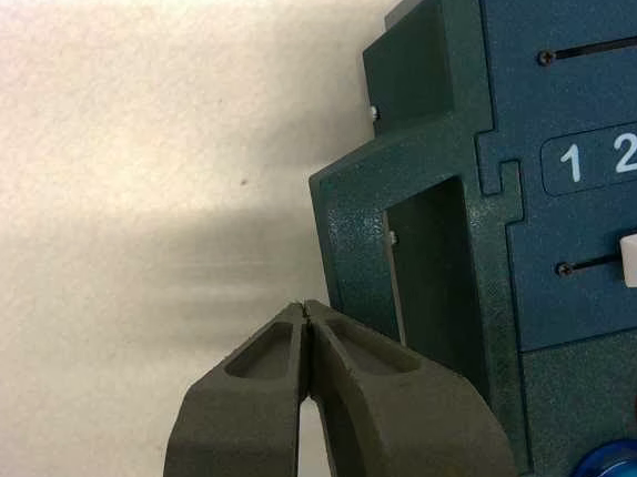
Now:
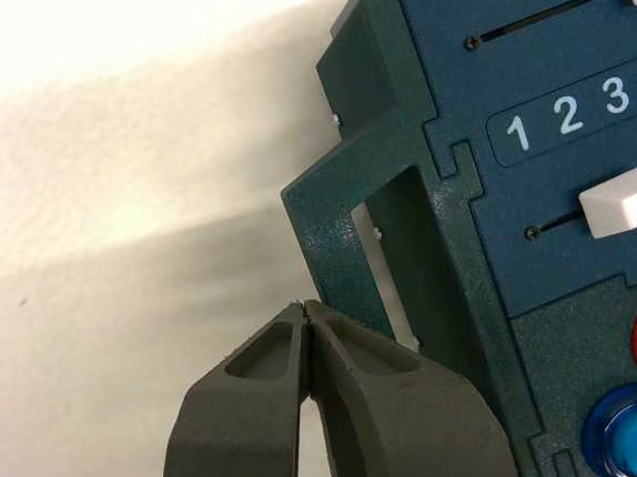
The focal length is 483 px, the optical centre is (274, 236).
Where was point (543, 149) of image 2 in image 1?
moved
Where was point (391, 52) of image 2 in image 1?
moved
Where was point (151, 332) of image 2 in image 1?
hidden
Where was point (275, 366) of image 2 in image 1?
on the gripper
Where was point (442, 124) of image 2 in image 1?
moved
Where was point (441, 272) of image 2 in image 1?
moved
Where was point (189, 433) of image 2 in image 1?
on the gripper
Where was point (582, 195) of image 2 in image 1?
moved
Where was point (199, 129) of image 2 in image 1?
hidden
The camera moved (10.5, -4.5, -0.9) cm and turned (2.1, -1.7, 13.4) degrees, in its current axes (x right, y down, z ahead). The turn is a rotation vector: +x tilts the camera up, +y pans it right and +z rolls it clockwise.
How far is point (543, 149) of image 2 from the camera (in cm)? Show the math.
In image 1: it moved, so can't triangulate
Depth by eye ≈ 13.6 cm
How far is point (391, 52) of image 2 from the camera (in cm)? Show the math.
In image 1: it moved, so can't triangulate
Depth by eye ≈ 13.3 cm
